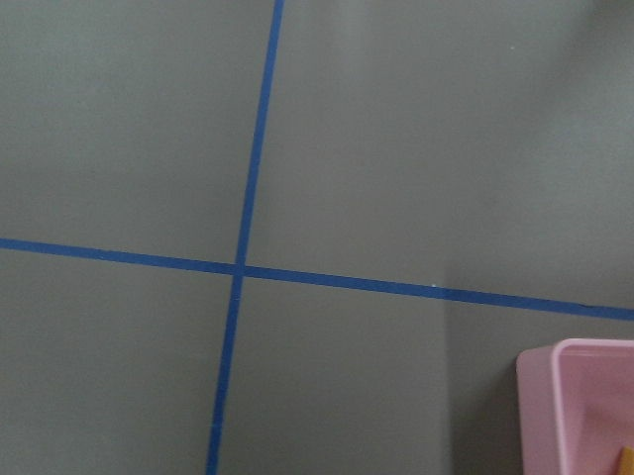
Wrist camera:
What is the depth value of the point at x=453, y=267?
Somewhere near 43.6 cm.

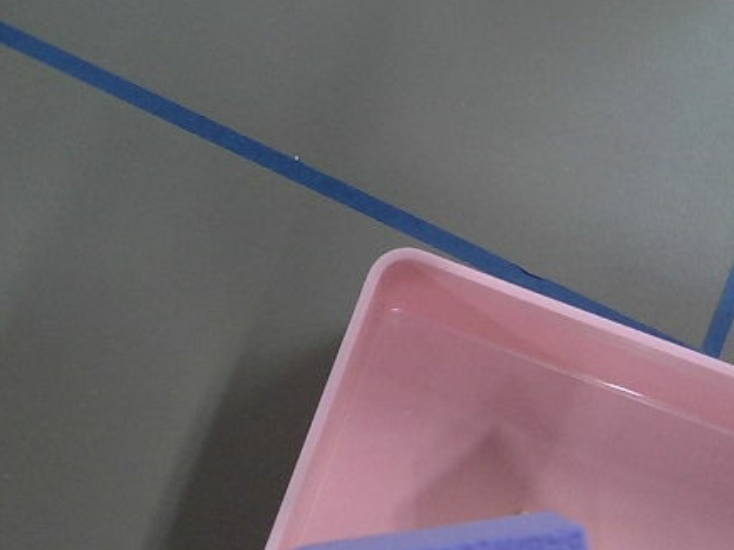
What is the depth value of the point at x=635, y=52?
Somewhere near 41.3 cm.

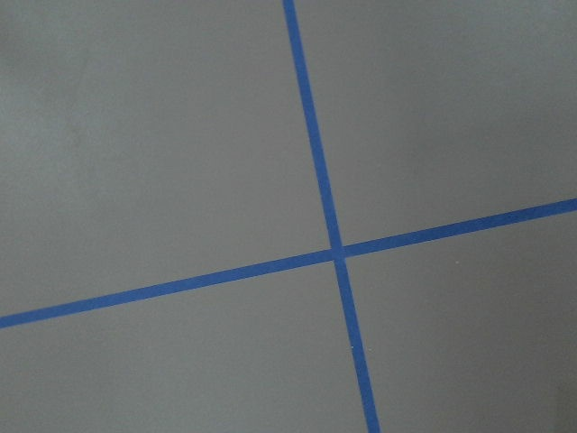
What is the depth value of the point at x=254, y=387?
Somewhere near 35.7 cm.

